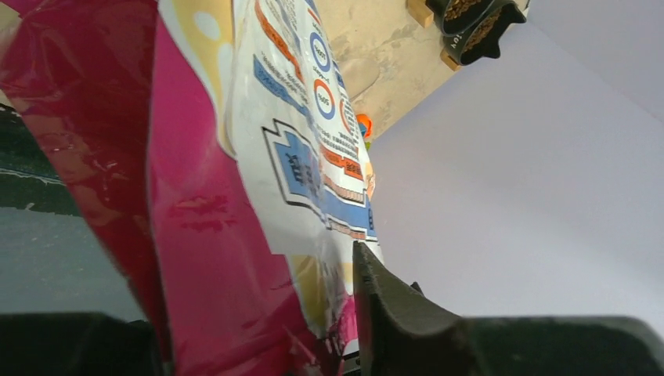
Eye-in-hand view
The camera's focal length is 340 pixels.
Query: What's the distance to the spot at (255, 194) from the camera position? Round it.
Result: 9 cm
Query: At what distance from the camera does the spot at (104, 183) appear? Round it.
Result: 8 cm
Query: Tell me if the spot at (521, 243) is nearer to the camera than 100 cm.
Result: yes
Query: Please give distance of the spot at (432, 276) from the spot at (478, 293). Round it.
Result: 10 cm
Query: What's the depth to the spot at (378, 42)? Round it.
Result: 52 cm
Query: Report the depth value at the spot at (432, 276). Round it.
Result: 75 cm
